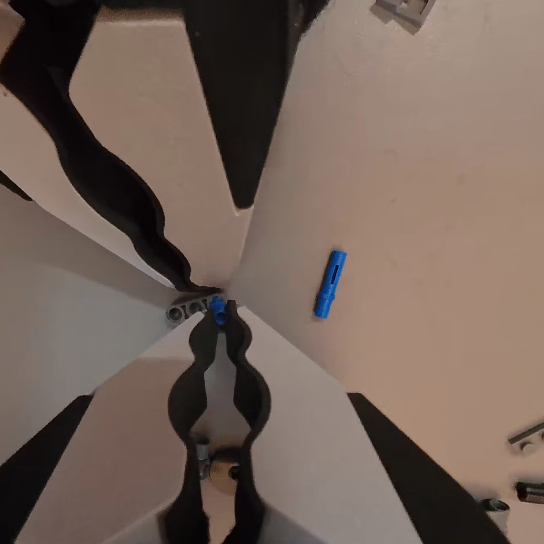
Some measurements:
Looking through the camera, the point at 462,18 is about 149 mm away.
The point at 36,424 sits 167 mm from the camera.
Measured from the camera, the closer of the point at 185,74 and the point at 527,153 is the point at 185,74.
